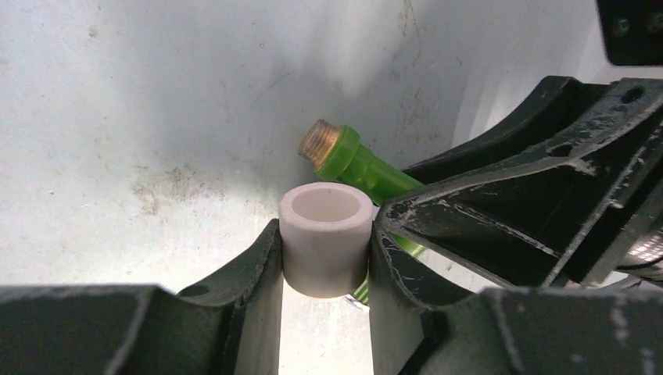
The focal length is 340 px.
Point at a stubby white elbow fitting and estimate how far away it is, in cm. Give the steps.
Position in the image: (325, 208)
Endpoints: (326, 183), (326, 298)
Apparent size = 298 - 183 = 115 px
Physical size ~ 4.3 cm
Depth = focal length * physical size / apparent size = 340 * 4.3 / 115 = 12.7 cm
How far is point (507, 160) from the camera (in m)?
0.146
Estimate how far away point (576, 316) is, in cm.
3.2
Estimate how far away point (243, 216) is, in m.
0.157
